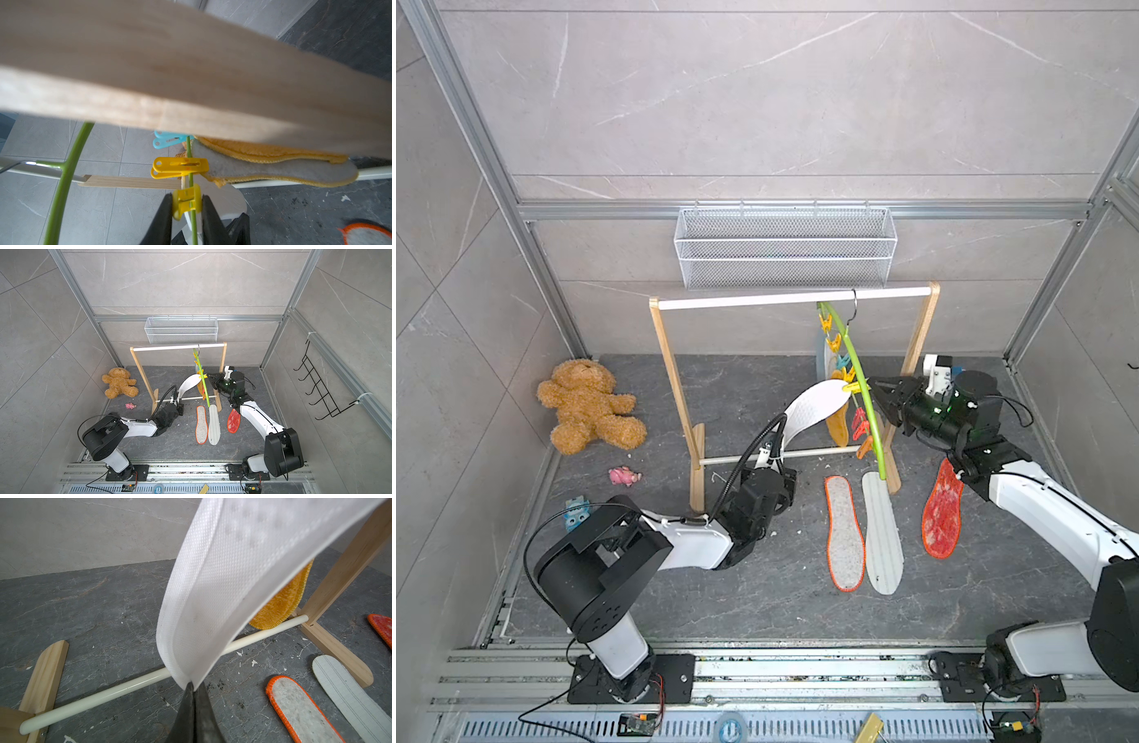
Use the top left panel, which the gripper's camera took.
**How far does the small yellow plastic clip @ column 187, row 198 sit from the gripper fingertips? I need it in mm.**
Approx. 13 millimetres.

